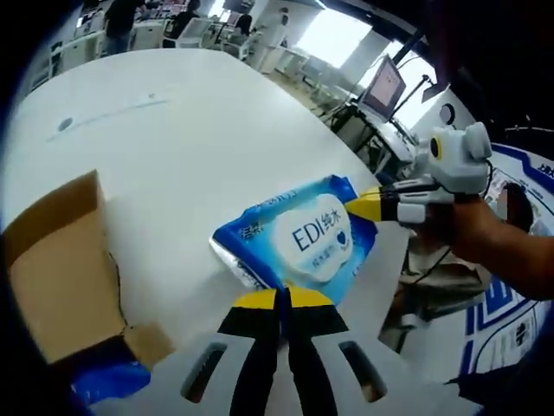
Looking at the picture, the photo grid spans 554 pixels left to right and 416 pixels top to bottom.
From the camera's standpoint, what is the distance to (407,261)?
691 millimetres

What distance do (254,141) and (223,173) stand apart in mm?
107

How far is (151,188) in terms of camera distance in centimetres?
17.7

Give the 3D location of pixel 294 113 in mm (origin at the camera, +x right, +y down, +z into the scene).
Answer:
(32, -272, 488)

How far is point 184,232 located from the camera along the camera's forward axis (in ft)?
0.570

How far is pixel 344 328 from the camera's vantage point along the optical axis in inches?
2.54

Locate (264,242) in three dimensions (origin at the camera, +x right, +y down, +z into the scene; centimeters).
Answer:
(-1.3, 2.4, 12.4)

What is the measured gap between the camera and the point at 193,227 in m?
0.182

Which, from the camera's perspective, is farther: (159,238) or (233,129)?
(233,129)

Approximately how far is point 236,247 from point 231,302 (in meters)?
0.083

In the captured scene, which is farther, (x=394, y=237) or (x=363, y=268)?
(x=394, y=237)

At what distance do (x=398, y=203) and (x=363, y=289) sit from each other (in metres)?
0.156

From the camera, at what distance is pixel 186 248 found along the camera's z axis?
166 mm

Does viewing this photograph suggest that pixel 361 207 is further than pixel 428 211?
Yes

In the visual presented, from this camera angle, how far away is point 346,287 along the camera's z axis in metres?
0.153

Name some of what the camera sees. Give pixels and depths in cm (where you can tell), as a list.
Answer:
- monitor [385,87]: 51.9 cm
- brown cardboard shoe box [61,269]

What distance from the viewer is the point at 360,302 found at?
22.9 centimetres

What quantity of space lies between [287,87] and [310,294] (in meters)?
3.913
